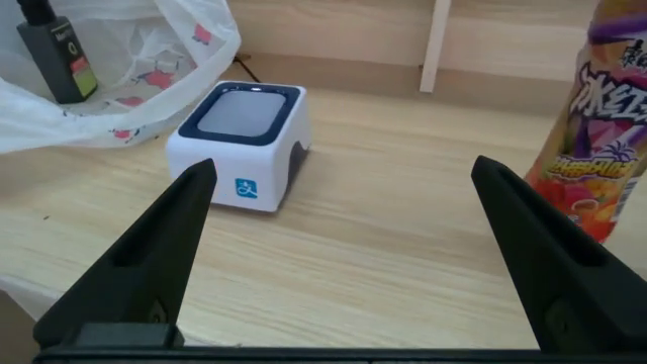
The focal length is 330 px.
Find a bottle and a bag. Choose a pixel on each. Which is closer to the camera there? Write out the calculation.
Bottle: at (48, 34), depth ≈ 42.7 cm
Bag: at (160, 44), depth ≈ 55.3 cm
Comparison: 42.7 < 55.3
Closer: bottle
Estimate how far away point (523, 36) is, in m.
0.475
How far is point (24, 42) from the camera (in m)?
0.472
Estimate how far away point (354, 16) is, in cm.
54.5
